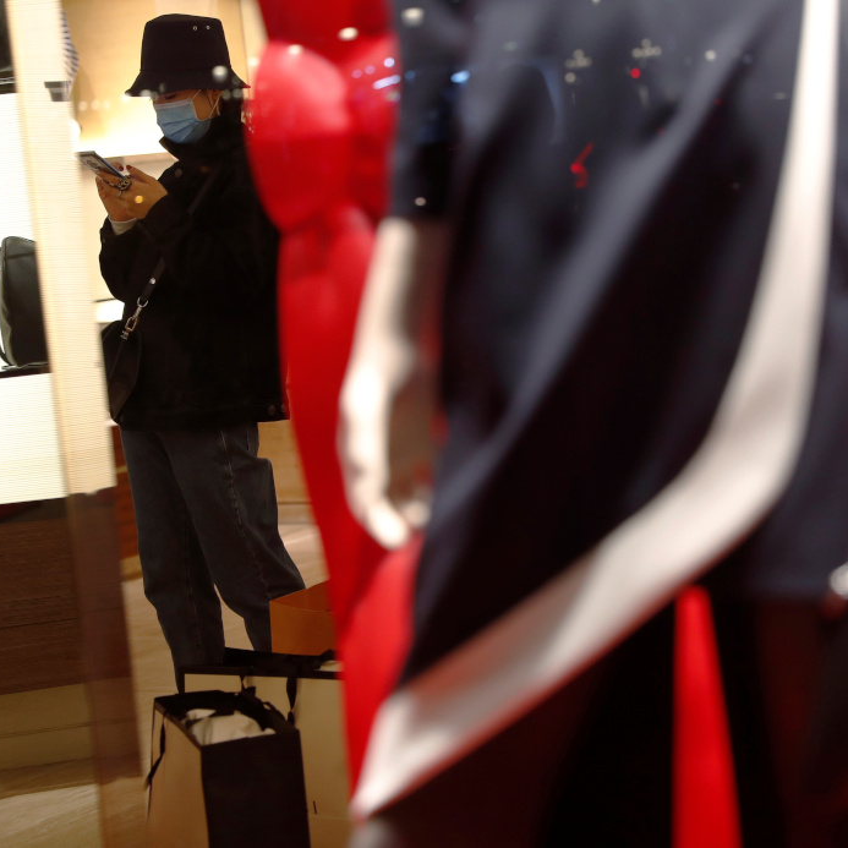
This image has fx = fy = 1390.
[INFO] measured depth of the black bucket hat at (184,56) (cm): 286.5
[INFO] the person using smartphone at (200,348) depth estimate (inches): 117.2
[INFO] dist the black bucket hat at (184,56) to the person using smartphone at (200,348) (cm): 60.4
